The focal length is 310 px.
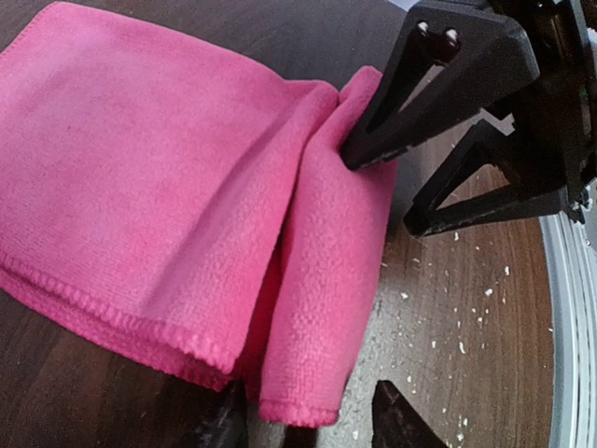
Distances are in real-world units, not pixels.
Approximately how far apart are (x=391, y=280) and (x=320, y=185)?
0.063 m

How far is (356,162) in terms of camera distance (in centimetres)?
11.5

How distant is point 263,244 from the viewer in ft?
0.327

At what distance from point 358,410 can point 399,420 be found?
0.172 feet

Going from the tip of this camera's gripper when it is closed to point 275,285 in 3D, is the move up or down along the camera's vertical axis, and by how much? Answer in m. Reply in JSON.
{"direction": "up", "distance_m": 0.035}

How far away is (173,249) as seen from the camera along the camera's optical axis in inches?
3.94

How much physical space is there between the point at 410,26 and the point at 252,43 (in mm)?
129

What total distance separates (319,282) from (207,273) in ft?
0.113

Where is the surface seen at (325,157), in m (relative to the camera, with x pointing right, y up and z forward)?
(0.007, 0.030, 0.119)

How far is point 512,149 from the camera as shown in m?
0.128

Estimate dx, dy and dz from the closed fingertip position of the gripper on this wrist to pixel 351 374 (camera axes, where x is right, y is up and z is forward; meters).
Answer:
(0.017, -0.004, 0.025)

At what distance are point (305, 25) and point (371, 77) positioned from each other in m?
0.132

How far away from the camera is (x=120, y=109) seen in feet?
0.379

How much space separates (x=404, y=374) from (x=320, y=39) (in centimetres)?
24.7

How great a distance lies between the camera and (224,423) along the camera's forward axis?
0.069 m

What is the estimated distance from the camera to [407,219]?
0.156 meters

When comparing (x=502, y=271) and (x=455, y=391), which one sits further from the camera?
(x=502, y=271)

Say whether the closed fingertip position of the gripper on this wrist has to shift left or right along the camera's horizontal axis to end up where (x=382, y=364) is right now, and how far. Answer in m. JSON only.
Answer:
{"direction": "right", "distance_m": 0.032}

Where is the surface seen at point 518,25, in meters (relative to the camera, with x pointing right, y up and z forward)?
(0.060, 0.058, 0.061)

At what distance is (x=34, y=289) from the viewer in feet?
0.264

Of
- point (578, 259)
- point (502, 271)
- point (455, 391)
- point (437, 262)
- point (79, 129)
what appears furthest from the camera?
point (578, 259)

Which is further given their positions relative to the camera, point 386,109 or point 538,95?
point 386,109

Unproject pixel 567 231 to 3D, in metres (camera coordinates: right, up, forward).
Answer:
(0.291, 0.002, 0.267)

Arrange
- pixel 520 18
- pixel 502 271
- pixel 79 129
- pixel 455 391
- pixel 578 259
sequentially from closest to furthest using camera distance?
pixel 520 18 → pixel 79 129 → pixel 455 391 → pixel 502 271 → pixel 578 259

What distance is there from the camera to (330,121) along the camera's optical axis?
0.427 ft

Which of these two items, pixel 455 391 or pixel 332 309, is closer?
pixel 332 309

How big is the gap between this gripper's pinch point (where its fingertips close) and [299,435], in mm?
23
